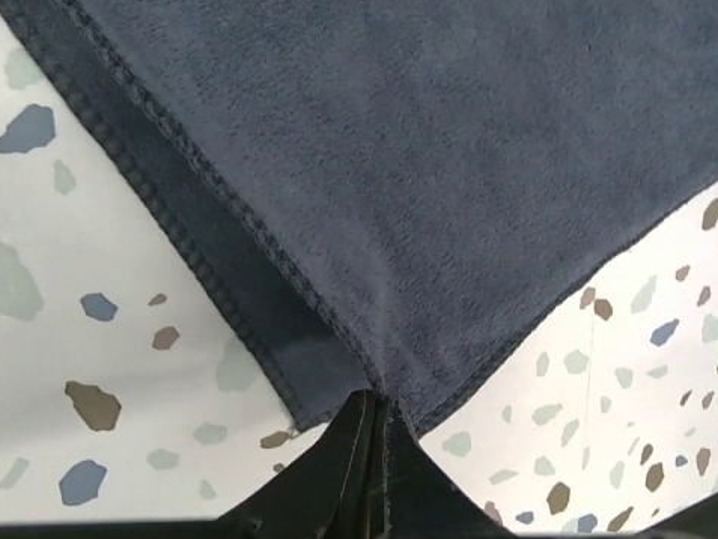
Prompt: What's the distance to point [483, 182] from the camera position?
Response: The depth is 0.197 m.

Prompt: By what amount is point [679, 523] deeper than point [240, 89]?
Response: Point [679, 523] is farther by 0.160 m.

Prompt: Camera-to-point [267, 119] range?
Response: Its depth is about 0.168 m.

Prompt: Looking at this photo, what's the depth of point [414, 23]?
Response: 0.179 m.

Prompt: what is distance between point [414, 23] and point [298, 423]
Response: Looks like 0.136 m.

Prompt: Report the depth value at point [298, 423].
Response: Looks like 0.206 m.

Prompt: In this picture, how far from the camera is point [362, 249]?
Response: 0.185 m.

